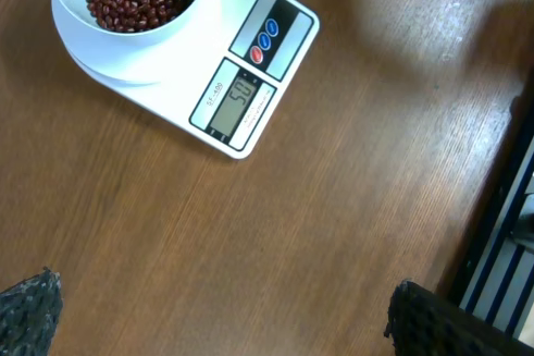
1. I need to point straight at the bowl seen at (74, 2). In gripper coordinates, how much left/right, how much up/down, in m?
Aligning the claw with the bowl seen at (74, 2) in the gripper's own frame takes 0.120 m left and 0.071 m up.
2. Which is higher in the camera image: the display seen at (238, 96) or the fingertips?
The display seen at (238, 96) is higher in the camera image.
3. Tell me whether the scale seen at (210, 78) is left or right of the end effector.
With respect to the fingers, the scale seen at (210, 78) is located on the left.
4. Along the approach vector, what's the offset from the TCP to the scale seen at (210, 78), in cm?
The scale seen at (210, 78) lies ahead of the gripper tips, along the gripper axis, by 24.7 cm.
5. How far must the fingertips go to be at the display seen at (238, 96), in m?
The separation between the fingertips and the display seen at (238, 96) measures 0.244 m.
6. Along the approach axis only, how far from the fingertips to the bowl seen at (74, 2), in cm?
Along the gripper's pointing direction, the bowl seen at (74, 2) lies ahead of the fingertips by 22.9 cm.
